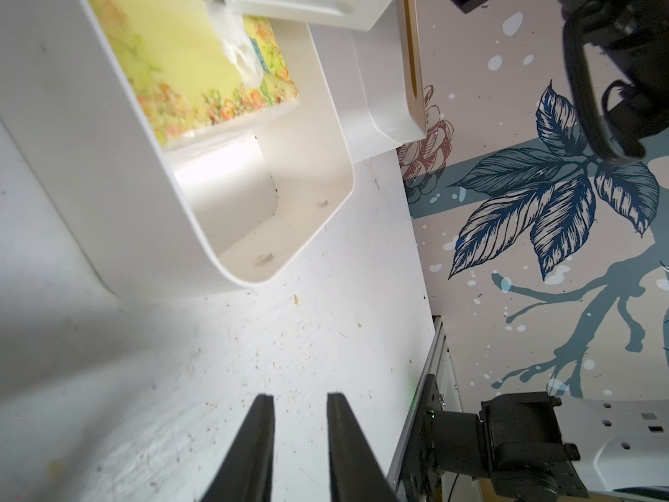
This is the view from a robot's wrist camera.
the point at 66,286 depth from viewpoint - 0.083 metres
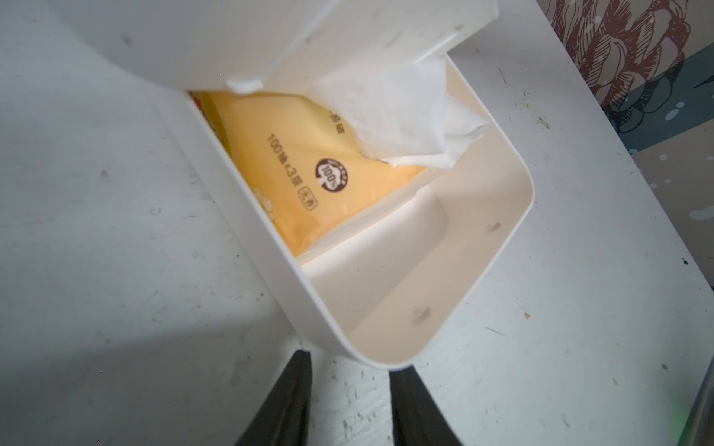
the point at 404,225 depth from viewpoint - 0.161 metres
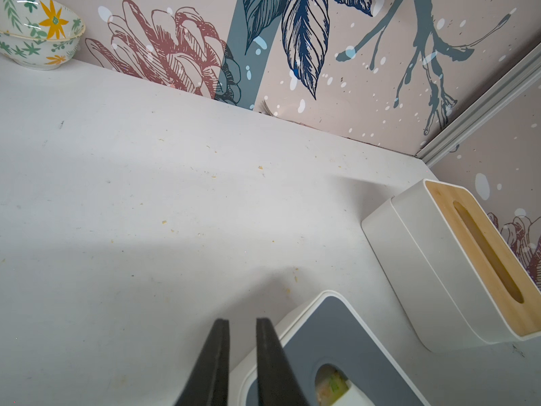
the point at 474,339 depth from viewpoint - 0.262 metres
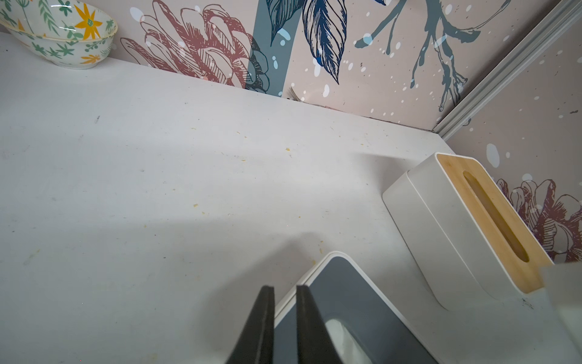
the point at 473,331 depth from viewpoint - 0.262 metres
